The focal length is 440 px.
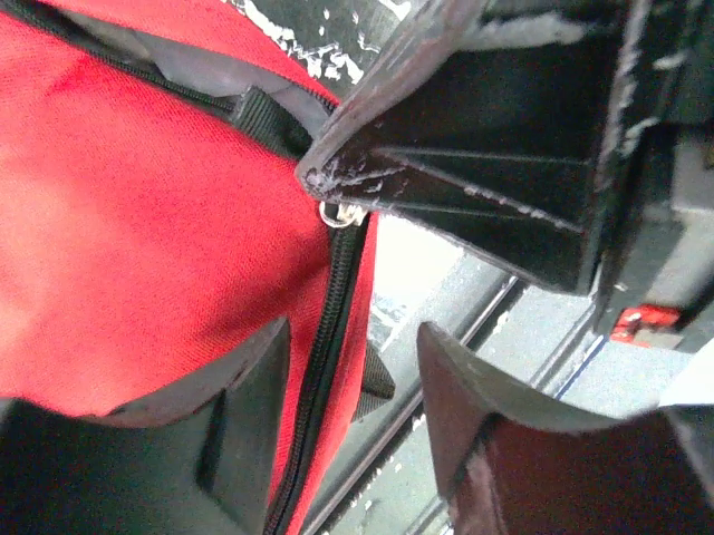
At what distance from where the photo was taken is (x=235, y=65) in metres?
0.136

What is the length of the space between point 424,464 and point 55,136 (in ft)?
0.785

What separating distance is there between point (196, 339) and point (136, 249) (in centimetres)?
3.8

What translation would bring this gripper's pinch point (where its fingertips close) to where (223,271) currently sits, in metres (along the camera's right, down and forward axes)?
(-0.045, -0.019, 0.002)

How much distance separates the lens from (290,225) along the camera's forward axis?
0.153m

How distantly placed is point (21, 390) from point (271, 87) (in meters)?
0.135

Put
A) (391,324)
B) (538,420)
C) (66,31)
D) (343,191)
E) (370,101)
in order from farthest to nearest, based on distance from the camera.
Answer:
1. (391,324)
2. (66,31)
3. (343,191)
4. (370,101)
5. (538,420)

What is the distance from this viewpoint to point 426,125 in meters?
0.083

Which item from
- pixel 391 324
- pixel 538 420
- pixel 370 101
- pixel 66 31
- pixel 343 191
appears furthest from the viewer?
pixel 391 324

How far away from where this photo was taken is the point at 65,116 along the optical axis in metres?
0.150

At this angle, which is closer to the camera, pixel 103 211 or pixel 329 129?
pixel 329 129

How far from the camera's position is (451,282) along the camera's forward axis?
0.244 m

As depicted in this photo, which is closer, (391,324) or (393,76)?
(393,76)

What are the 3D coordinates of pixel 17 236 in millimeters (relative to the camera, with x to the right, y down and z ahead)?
(-120, -12, 151)

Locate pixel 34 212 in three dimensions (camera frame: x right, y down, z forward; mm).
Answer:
(-114, -21, 151)

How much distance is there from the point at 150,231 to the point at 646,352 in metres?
0.277

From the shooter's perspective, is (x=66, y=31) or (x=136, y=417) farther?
(x=66, y=31)

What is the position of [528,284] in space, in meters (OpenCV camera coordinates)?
(0.097, 0.007, 0.248)

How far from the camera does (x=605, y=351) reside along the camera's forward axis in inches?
10.13

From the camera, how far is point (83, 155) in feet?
0.493

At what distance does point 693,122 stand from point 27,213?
0.185 meters

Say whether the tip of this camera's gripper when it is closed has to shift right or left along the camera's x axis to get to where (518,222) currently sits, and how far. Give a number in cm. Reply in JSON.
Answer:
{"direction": "right", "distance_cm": 3.5}

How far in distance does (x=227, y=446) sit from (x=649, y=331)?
7.7cm

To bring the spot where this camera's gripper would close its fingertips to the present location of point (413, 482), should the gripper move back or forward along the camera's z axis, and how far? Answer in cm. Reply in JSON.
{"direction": "forward", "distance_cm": 10.5}

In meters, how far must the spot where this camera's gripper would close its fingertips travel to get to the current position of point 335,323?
0.008

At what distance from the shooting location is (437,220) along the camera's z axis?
105 mm

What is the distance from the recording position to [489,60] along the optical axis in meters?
0.066
